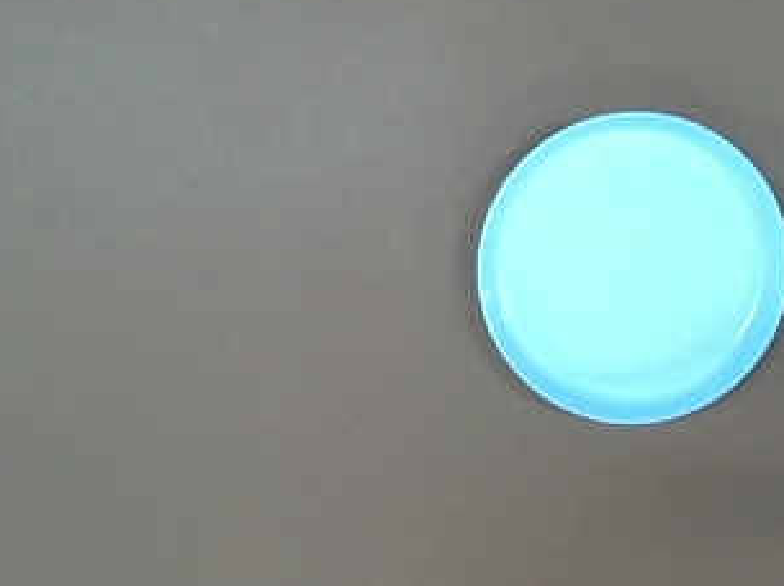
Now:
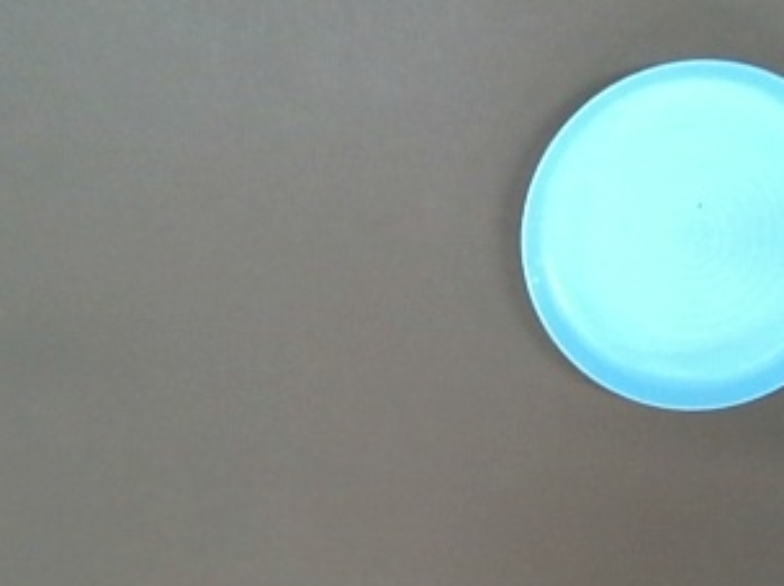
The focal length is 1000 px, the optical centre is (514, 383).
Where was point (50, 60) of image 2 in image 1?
[51, 117]
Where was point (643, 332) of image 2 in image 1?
[589, 355]
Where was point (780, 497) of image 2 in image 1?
[717, 505]
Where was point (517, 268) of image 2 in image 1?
[475, 298]
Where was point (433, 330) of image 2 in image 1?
[398, 356]
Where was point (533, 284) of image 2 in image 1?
[489, 312]
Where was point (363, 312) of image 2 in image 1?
[335, 341]
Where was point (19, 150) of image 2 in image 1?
[20, 197]
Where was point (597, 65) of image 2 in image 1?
[542, 118]
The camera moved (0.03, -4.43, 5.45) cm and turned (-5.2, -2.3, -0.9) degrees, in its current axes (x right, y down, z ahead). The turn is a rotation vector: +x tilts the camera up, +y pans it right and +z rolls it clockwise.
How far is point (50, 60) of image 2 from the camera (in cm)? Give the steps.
Same point in image 1: (51, 117)
Lens distortion: small
Without the rotation = (51, 117) rotated by (5.2, 2.3, 0.9) degrees = (91, 16)
Shift in y = 16 - 60 = -44 px
Pixels from centre = 16 - 383 = -367 px
Depth = (focal length * move down - pixels from centre * move ahead) / shift = (1000 * (-4.43) - (-367) * 5.45) / (-44) = (-4430 - (-2000.15)) / (-44) = -2429.85 / (-44) = 55.2 cm
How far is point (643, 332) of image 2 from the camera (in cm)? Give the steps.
Same point in image 1: (589, 355)
Lens distortion: small
Without the rotation = (589, 355) rotated by (5.2, 2.3, 0.9) degrees = (631, 265)
Shift in y = 265 - 332 = -67 px
Pixels from centre = 265 - 383 = -118 px
Depth = (focal length * move down - pixels from centre * move ahead) / shift = (1000 * (-4.43) - (-118) * 5.45) / (-67) = (-4430 - (-643.1)) / (-67) = -3786.9 / (-67) = 56.5 cm
